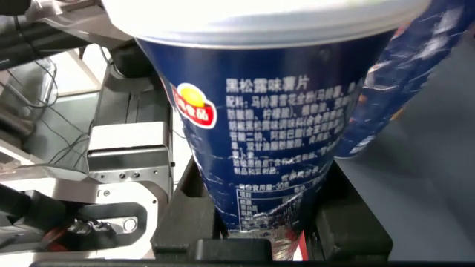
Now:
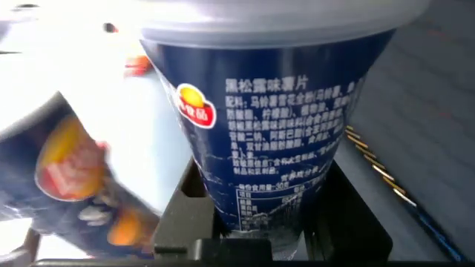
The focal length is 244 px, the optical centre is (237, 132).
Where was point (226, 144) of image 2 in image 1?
on the gripper
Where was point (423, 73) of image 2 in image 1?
out of view
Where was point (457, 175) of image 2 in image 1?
out of view
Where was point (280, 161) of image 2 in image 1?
on the gripper
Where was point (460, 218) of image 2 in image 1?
out of view
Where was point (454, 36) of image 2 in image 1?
out of view
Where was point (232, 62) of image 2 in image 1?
on the gripper
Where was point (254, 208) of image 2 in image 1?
on the gripper
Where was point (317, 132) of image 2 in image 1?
on the gripper
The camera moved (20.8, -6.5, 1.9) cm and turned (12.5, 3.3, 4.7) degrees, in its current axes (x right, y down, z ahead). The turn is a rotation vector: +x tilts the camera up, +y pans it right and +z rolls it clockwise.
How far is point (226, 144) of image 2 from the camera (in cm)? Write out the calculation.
Match in image 1: it moves with the camera, so can't triangulate
Depth ~ 5.5 cm
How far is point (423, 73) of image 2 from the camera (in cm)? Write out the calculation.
Match in image 1: out of view, so can't triangulate
Depth ~ 19.1 cm
